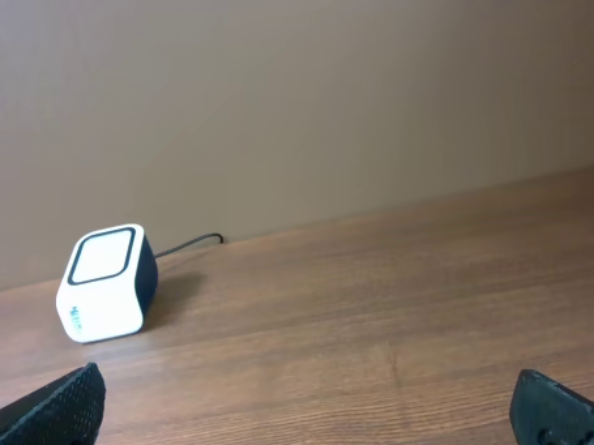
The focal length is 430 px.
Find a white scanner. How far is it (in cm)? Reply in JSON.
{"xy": [103, 282], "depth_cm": 45.6}
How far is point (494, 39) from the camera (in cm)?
53.3
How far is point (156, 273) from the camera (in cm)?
54.6
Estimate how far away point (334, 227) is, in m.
0.60
